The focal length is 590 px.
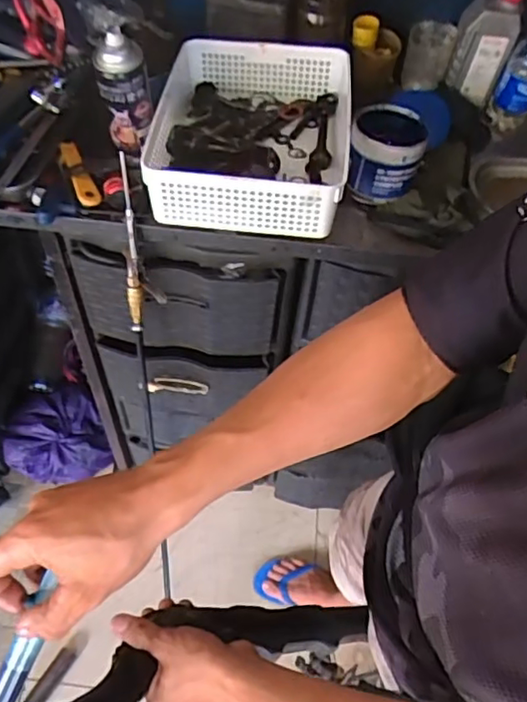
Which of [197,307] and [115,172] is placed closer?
[115,172]

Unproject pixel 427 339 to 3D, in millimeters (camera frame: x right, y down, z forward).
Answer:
(113, -7, 413)

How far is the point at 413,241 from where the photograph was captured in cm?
80.7

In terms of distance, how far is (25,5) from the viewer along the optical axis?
30.85 inches

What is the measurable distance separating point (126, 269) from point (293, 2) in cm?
45.1

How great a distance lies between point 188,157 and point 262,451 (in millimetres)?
524

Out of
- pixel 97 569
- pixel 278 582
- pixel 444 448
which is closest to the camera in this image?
pixel 97 569

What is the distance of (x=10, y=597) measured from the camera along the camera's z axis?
0.39 metres

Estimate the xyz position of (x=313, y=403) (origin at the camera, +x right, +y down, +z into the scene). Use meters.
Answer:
(0.035, 0.037, 0.411)

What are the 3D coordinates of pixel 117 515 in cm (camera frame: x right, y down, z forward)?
(-9.4, 10.7, 37.5)

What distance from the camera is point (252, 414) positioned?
1.356 feet

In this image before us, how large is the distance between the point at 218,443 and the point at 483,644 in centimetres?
20.3

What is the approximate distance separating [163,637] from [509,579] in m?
0.30

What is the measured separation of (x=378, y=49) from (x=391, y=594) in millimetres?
796

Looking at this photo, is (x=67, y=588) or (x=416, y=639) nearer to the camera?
(x=67, y=588)

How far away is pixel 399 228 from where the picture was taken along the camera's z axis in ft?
2.67

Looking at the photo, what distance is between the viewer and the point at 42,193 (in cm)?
80.1

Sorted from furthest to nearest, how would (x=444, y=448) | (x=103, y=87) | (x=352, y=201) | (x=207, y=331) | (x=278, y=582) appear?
(x=278, y=582) → (x=207, y=331) → (x=352, y=201) → (x=103, y=87) → (x=444, y=448)

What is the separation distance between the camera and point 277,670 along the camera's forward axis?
45.9cm

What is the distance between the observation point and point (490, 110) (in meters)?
0.98

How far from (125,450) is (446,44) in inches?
39.50

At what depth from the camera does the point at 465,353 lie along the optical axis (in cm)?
41.0

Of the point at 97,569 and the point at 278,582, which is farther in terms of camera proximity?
the point at 278,582
